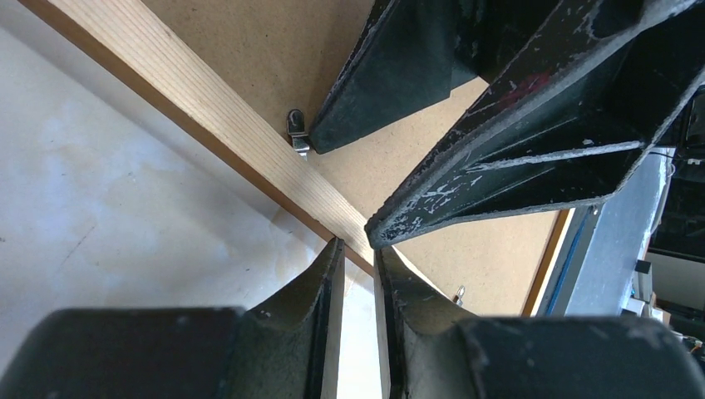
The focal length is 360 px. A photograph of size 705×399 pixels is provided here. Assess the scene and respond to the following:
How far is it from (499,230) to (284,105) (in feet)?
0.671

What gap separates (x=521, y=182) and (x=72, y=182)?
0.134 m

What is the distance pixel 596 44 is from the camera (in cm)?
6.9

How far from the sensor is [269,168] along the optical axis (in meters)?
0.120

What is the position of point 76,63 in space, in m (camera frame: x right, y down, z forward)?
(-0.077, -0.037, 0.096)

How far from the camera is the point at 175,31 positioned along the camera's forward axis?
0.104 metres

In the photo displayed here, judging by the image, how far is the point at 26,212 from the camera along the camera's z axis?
94 mm

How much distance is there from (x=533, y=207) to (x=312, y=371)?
0.087m

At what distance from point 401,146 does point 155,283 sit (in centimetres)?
12.1

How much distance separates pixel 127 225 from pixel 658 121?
15.3cm

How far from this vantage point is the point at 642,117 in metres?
0.093

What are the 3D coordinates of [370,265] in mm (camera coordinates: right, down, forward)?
(6, 31, 170)

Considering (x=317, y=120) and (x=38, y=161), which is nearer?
(x=38, y=161)

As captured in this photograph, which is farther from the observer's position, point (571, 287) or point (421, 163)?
point (571, 287)

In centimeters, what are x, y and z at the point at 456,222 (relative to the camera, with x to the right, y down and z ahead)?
(3.1, 0.7, 11.4)

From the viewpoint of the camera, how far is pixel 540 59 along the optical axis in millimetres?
77

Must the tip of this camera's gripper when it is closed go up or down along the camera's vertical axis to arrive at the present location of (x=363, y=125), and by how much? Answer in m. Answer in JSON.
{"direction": "up", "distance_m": 0.049}

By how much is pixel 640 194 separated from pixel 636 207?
0.030 m

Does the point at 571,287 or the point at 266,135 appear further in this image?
the point at 571,287

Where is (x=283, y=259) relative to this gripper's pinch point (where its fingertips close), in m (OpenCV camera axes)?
(-0.032, 0.007, 0.005)

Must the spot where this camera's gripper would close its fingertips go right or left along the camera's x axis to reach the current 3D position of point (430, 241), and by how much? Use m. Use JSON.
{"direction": "right", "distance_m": 0.042}

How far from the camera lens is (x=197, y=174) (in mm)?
123

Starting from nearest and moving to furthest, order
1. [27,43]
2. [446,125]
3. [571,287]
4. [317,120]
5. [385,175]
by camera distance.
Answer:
[27,43], [317,120], [385,175], [446,125], [571,287]

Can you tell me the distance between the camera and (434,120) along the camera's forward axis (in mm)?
196

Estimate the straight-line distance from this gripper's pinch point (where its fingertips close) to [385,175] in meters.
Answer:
0.043

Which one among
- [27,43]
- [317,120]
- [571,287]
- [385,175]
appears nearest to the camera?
[27,43]

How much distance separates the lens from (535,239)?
0.328 metres
